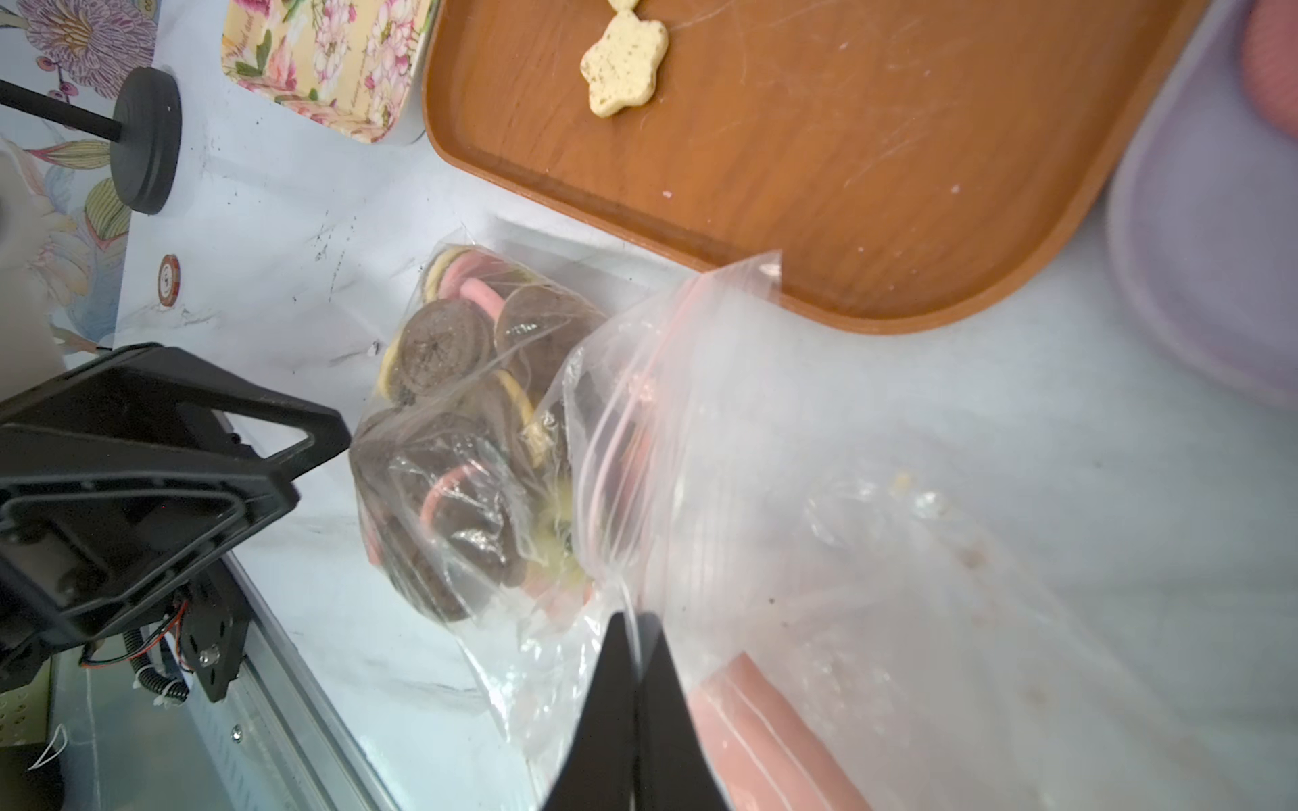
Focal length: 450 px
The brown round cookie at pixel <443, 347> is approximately 35mm in width.
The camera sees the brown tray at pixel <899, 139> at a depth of 113mm.
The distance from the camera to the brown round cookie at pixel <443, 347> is 140mm.
